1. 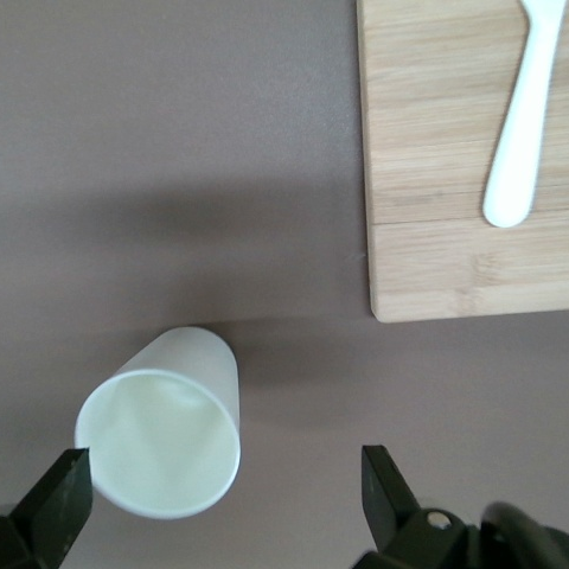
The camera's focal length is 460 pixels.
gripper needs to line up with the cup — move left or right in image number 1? Left.
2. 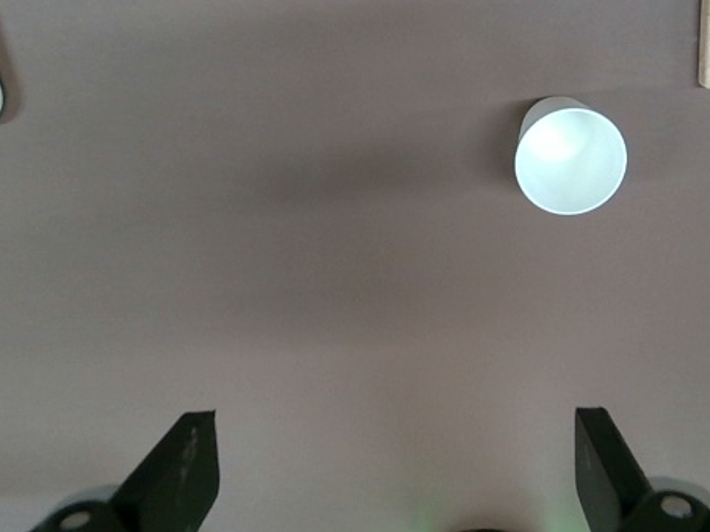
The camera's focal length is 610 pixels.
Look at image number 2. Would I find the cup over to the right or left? Right.
